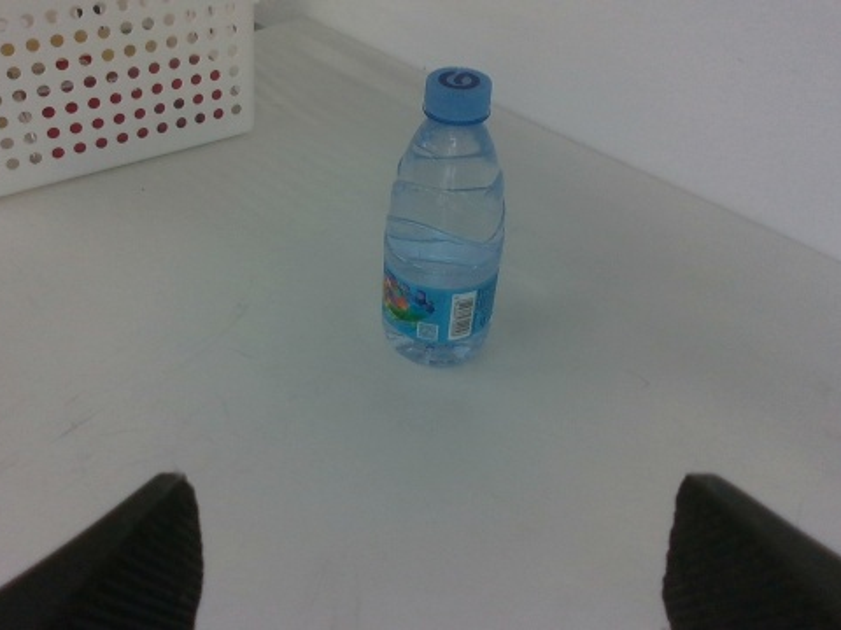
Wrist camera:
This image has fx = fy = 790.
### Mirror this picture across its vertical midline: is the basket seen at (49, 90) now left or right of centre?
Right.

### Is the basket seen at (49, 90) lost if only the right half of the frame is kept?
Yes.

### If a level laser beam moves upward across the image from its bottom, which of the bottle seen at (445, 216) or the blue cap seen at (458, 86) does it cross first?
The bottle.

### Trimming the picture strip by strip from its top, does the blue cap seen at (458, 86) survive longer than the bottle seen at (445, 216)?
No.

